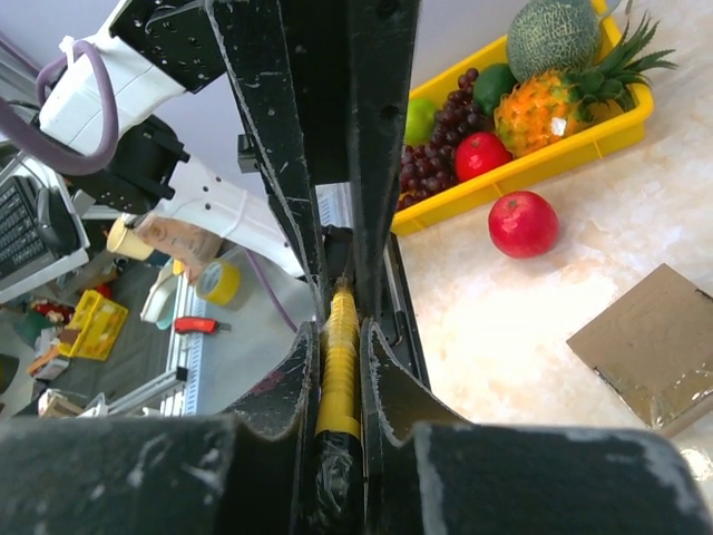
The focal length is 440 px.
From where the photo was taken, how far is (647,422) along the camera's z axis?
1.143 ft

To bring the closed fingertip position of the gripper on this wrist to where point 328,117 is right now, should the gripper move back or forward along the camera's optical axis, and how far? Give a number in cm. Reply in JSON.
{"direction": "forward", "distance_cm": 2.4}

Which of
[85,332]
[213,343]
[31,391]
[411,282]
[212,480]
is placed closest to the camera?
[212,480]

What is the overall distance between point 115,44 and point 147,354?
8.529ft

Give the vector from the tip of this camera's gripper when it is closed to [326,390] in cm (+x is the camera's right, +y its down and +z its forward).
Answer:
(-0.2, 0.4, -6.0)

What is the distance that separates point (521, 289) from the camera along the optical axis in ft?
1.74

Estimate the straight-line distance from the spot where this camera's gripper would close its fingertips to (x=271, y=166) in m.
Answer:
0.06

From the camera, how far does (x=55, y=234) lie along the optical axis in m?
0.64

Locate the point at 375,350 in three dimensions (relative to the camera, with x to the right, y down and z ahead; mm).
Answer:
(5, 21, 114)

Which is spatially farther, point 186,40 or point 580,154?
point 580,154

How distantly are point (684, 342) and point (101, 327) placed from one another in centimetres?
321.3

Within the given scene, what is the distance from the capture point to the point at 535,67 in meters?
0.54

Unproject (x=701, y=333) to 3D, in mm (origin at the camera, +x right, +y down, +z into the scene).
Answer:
(281, 51, 351)

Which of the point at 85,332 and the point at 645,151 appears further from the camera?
the point at 85,332

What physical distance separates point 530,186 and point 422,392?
21.81 inches

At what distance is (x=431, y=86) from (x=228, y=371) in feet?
2.04

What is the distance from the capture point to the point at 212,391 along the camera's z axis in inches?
32.71

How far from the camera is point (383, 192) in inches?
6.22

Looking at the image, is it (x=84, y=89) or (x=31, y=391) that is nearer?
(x=84, y=89)

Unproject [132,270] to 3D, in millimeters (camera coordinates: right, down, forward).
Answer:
(-1678, -7, 3245)

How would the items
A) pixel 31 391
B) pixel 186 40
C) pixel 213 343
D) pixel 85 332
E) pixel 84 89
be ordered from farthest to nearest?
1. pixel 31 391
2. pixel 85 332
3. pixel 213 343
4. pixel 84 89
5. pixel 186 40

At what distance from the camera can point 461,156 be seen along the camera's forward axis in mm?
592

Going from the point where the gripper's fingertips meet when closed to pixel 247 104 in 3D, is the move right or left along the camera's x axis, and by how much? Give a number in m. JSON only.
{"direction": "left", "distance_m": 0.032}

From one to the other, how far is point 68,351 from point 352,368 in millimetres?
3363

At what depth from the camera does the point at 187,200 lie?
0.47 meters

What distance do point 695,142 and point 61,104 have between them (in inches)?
24.21

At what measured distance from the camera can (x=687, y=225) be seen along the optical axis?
1.457ft
